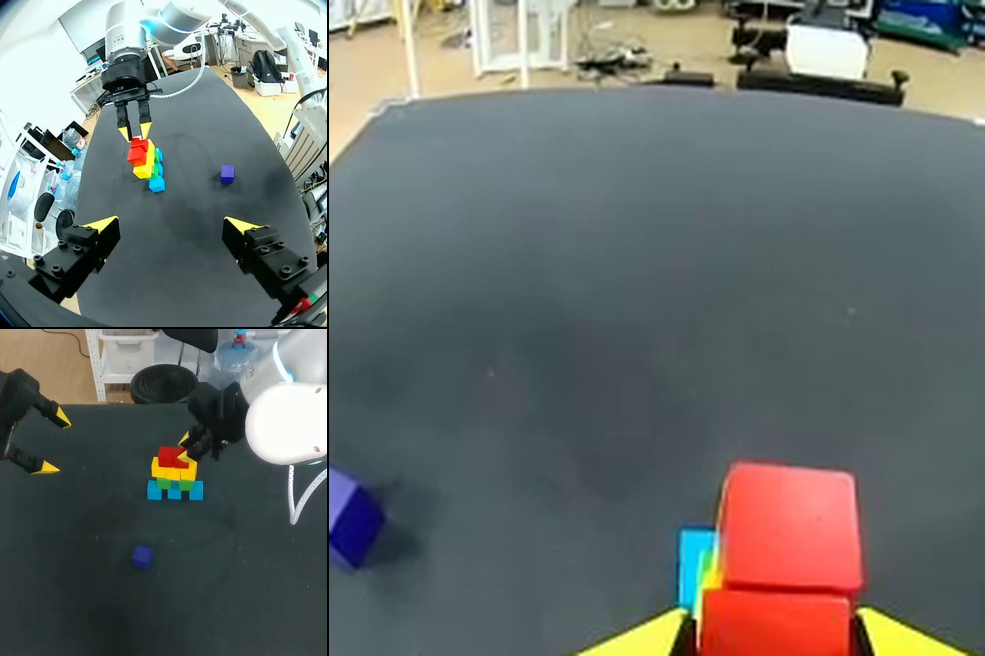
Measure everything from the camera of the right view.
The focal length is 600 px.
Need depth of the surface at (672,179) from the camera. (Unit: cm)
44.6 cm, roughly.
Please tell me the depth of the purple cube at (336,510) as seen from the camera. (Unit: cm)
Around 22.3 cm.
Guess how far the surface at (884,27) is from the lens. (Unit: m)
I'd estimate 3.148 m.
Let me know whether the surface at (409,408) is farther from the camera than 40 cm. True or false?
False
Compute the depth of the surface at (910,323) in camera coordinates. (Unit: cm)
It's 33.3 cm away.
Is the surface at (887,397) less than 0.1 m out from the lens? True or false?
False
